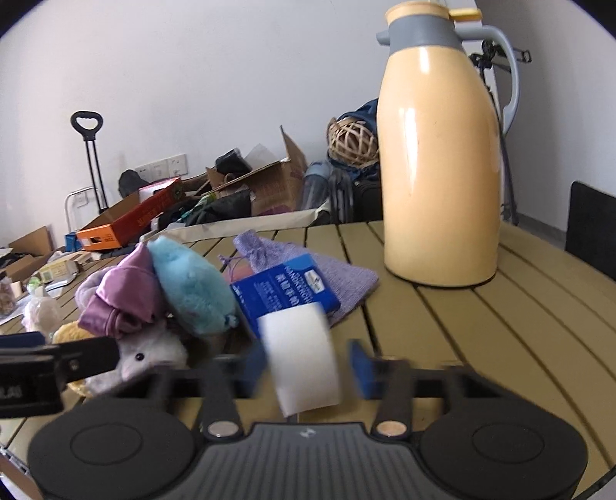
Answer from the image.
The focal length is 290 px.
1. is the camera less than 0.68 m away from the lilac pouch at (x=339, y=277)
Yes
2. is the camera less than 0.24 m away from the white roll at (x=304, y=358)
Yes
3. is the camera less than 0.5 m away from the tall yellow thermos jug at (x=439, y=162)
Yes
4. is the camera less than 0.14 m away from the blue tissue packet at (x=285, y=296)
No
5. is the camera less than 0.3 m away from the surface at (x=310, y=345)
Yes
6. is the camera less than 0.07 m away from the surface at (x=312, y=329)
No
